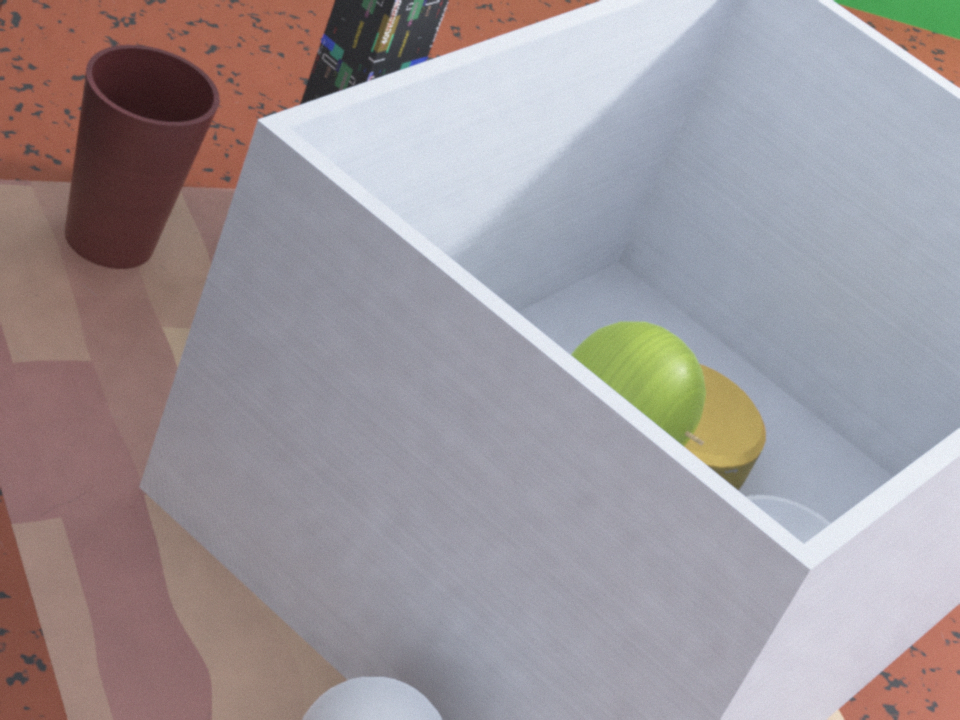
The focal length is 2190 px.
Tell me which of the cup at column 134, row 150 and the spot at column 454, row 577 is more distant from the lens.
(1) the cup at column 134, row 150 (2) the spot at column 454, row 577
(1) the cup at column 134, row 150
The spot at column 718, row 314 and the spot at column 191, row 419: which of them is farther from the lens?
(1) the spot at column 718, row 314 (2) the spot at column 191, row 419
(1) the spot at column 718, row 314
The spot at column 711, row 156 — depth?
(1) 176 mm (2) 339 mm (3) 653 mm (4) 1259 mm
(4) 1259 mm
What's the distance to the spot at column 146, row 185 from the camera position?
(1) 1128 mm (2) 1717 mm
(1) 1128 mm
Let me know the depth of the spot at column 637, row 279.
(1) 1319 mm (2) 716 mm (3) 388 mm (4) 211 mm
(1) 1319 mm
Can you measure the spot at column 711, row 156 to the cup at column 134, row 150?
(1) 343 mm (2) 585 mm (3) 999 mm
(1) 343 mm
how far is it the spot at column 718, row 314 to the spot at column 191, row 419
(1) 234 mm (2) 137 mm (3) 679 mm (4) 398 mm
(4) 398 mm
